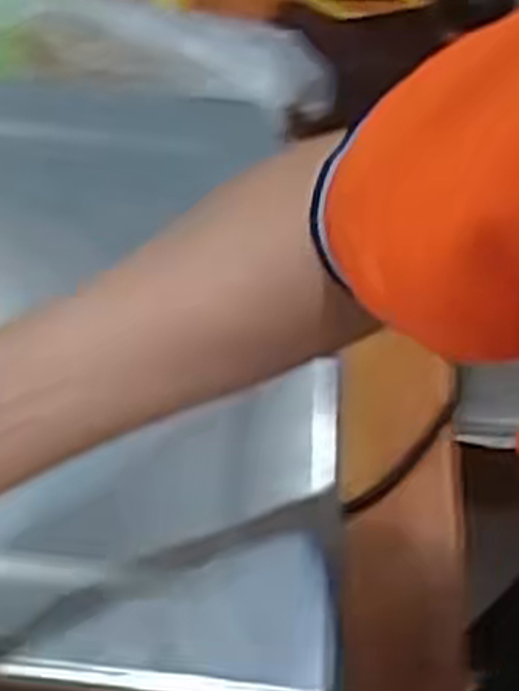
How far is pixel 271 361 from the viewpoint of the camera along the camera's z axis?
1.415 feet

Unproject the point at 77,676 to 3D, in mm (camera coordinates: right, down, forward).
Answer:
(-72, 129, 489)

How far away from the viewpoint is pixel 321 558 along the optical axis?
1.699 feet

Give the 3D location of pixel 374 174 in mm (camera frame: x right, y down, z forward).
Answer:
(36, -54, 374)

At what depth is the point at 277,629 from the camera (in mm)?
505

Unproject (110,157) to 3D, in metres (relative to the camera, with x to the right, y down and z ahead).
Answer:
(-0.086, -0.109, 0.681)

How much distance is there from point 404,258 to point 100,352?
11.4 cm

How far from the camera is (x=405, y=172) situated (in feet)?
1.154

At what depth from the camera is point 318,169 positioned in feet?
1.382

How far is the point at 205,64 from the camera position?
2.574 feet

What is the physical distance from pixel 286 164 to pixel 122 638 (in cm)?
20.6

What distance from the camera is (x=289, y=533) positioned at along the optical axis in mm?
523

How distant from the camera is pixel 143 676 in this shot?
0.490 m

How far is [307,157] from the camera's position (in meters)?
0.425
